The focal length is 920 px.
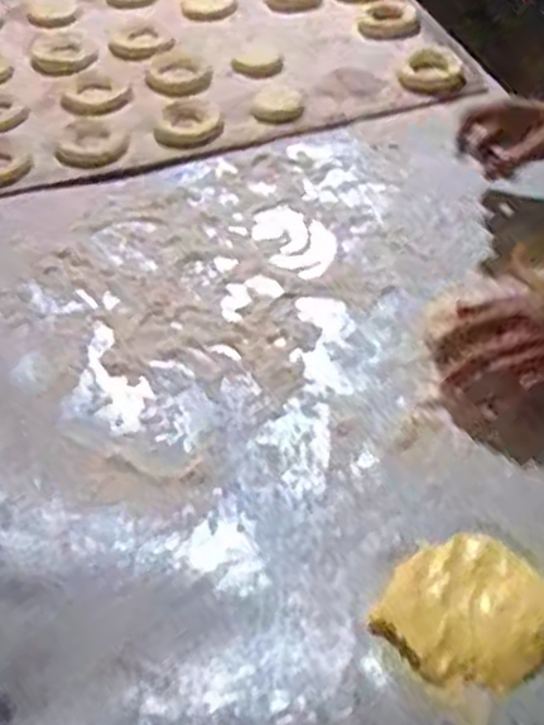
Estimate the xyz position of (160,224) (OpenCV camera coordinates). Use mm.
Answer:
(-109, -137, 900)

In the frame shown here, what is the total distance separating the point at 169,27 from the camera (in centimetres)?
114.1

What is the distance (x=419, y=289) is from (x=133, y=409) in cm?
26.8

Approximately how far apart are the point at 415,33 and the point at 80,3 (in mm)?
435

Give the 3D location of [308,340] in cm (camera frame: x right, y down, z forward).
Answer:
(3.1, -2.0, 77.6)

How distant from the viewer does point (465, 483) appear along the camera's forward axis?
2.207ft

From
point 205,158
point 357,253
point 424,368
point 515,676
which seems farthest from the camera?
point 205,158

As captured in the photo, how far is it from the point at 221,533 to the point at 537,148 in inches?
17.49

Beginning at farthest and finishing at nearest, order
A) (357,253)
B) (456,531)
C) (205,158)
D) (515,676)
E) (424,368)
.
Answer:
(205,158) > (357,253) > (424,368) > (456,531) > (515,676)

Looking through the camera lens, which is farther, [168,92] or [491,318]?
[168,92]

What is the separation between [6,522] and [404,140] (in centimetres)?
55.1

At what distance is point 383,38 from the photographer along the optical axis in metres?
1.101

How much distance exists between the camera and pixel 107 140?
974mm

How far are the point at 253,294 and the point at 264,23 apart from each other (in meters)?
0.494

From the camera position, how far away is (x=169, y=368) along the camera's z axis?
2.525 ft

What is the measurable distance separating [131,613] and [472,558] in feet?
0.741

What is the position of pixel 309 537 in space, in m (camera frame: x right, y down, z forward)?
(0.027, 0.119, 0.659)

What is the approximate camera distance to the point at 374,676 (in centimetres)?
58.8

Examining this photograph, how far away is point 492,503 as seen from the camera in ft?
2.165

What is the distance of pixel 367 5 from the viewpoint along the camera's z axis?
3.743ft

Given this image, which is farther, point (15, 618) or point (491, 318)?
point (491, 318)

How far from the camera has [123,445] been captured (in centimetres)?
72.5

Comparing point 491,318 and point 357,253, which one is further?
point 357,253
